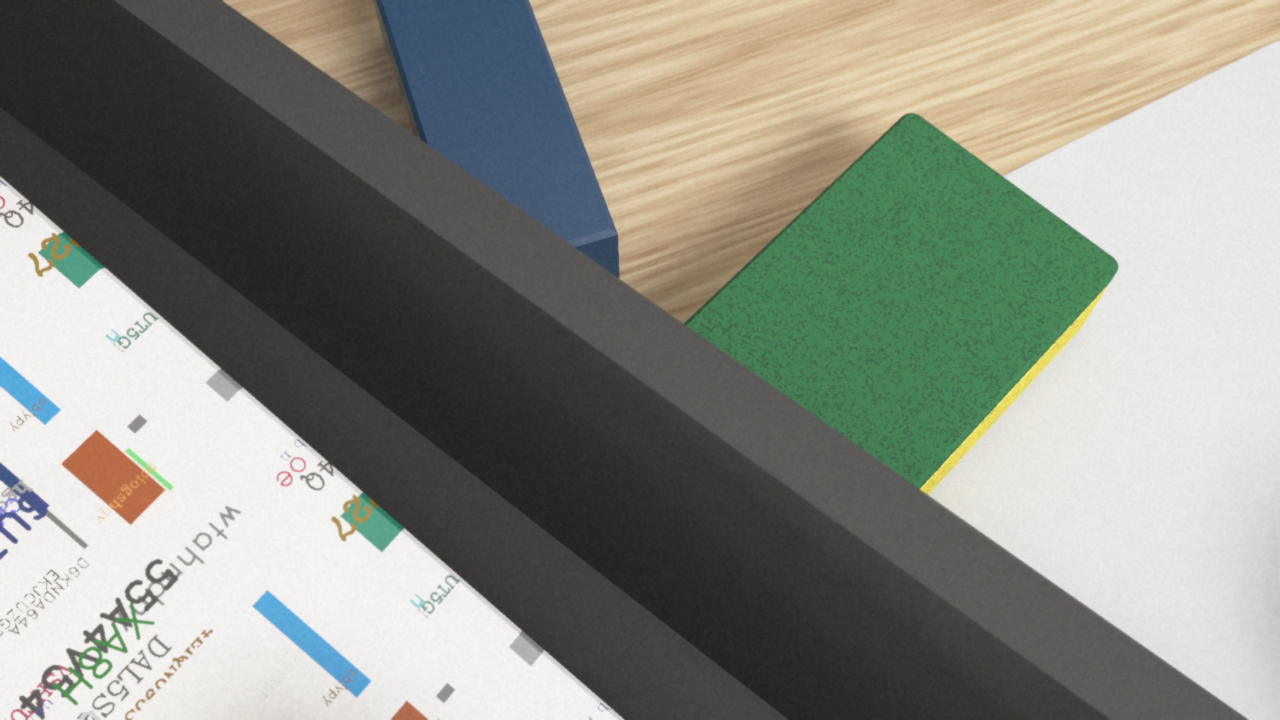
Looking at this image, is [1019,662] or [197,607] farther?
[197,607]

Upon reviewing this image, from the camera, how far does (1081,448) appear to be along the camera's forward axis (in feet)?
1.03

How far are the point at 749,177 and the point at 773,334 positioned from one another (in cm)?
6.6

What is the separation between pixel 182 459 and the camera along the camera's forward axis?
211 mm

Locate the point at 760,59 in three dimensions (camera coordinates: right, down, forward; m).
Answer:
(0.031, -0.078, 0.361)

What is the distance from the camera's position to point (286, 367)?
320 mm

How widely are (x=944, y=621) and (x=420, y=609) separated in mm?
79

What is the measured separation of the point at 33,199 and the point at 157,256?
3.6 cm

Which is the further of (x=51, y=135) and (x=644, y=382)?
(x=51, y=135)

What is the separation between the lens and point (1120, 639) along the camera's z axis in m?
0.17

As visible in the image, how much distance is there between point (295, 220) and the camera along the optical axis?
0.805 ft

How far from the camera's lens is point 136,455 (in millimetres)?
210

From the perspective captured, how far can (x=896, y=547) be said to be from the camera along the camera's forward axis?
0.18 meters

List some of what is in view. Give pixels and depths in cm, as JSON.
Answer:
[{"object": "sponge", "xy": [910, 300], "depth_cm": 29.7}]

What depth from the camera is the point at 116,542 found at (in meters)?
0.21

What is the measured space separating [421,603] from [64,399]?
62 millimetres

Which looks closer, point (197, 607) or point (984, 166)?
point (197, 607)

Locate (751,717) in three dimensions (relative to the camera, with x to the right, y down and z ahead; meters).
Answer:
(0.023, 0.074, 0.285)
